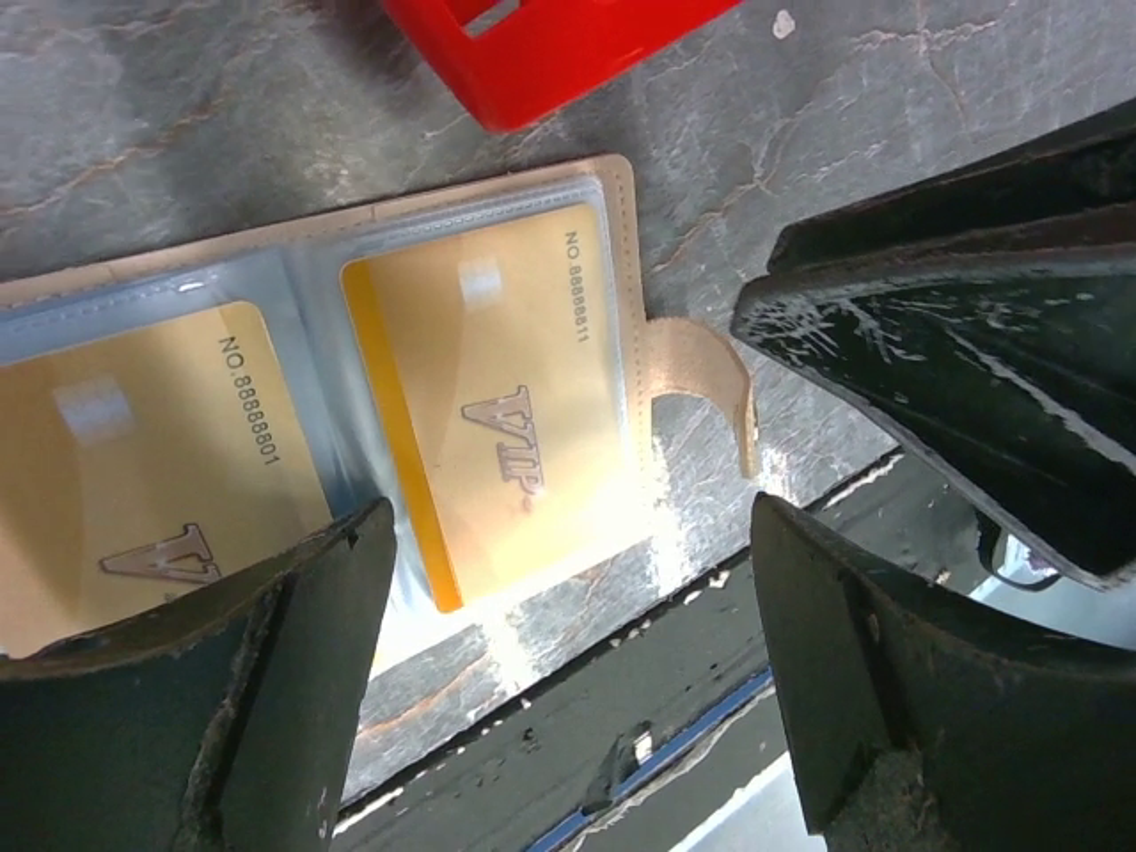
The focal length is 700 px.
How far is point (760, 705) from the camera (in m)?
0.266
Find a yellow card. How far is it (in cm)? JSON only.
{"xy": [487, 329], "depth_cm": 15.1}
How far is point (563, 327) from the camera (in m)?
0.161
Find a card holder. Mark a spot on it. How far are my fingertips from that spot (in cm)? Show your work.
Where the fingertips would meet: at (569, 520), depth ≈ 14.9 cm
Card holder: at (464, 362), depth ≈ 15.0 cm
Ahead = object depth − fingertip depth = 15.0 − 14.9 = 0.1 cm
Right of the fingertips ≈ -2.3 cm
Down from the fingertips ≈ -3.4 cm
Distance = √(ahead² + right² + down²) = √(0.1² + (-2.3)² + (-3.4)²) = 4.1 cm
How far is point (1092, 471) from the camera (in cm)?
11.8
